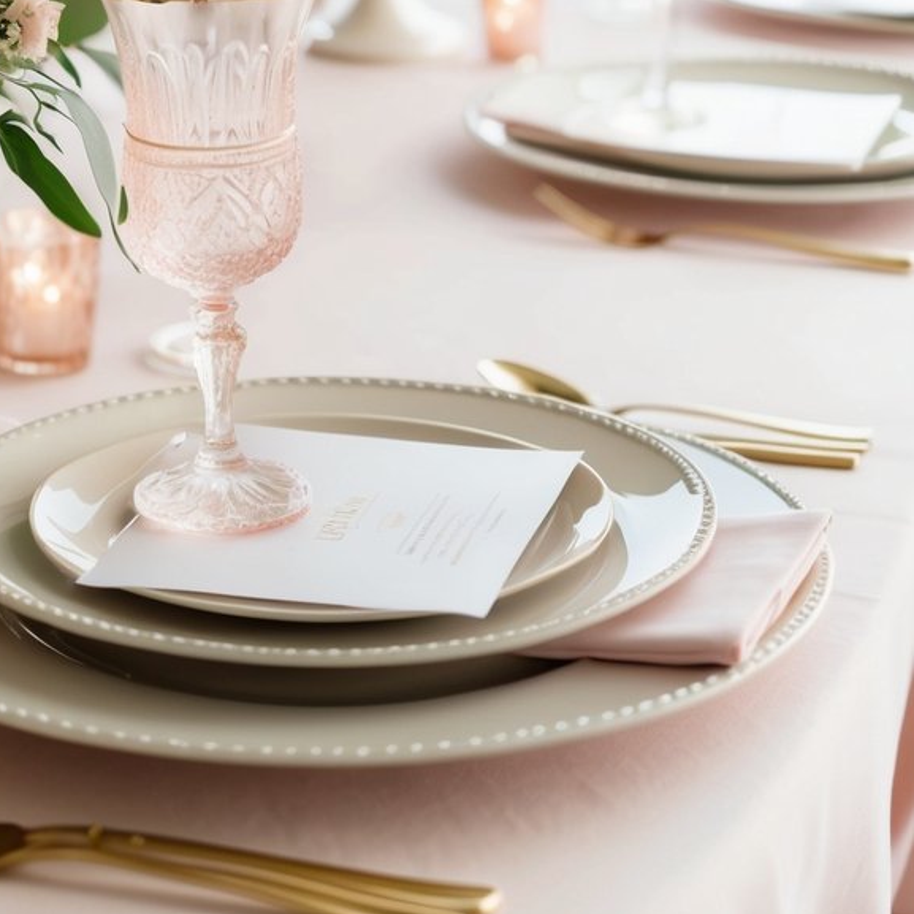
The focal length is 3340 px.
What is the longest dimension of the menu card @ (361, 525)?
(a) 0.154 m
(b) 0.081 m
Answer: a
